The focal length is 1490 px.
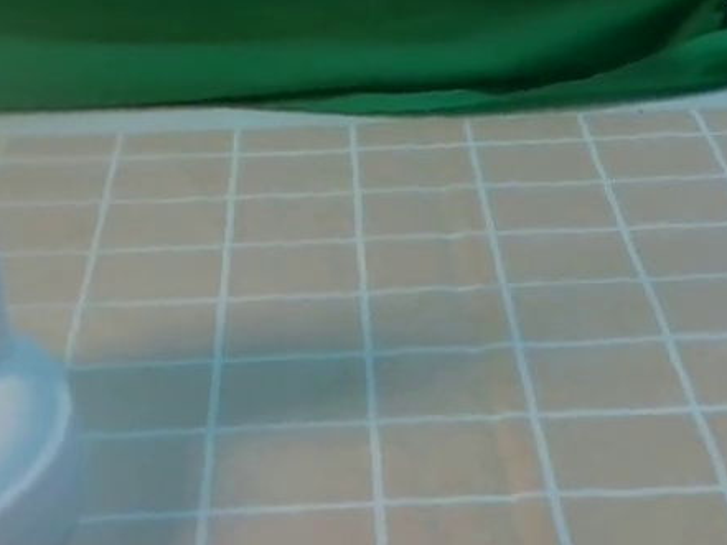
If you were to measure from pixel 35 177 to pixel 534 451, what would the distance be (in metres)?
0.255

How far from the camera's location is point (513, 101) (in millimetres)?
636

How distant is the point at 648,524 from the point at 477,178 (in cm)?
21.3

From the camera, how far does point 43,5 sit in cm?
63.1

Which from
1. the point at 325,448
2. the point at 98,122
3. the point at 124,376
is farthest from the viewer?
the point at 98,122

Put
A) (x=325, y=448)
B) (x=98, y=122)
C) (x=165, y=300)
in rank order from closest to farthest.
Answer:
(x=325, y=448) → (x=165, y=300) → (x=98, y=122)

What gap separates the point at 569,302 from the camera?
49.3 cm

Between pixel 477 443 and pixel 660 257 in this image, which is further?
pixel 660 257

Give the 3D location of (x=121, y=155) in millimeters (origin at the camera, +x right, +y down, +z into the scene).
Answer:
(-96, -46, 600)

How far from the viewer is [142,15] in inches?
24.97

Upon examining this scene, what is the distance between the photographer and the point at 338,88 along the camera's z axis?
0.641 m

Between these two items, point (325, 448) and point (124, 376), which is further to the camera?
point (124, 376)

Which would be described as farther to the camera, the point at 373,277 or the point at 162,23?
the point at 162,23

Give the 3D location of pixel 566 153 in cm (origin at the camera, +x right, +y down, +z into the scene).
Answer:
(8.0, -4.7, 59.2)

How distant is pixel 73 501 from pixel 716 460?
17.8 cm

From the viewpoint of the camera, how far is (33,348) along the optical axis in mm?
421

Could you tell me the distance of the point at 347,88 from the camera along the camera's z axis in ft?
2.104

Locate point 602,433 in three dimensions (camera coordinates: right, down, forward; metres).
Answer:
(0.069, 0.047, 0.428)

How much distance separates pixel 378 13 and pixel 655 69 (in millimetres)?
118

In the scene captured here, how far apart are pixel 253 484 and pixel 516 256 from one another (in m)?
0.154

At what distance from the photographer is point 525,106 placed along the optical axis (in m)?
0.634

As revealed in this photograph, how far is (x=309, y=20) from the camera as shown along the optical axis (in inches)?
25.08

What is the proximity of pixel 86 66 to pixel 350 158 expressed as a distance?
12.6 centimetres
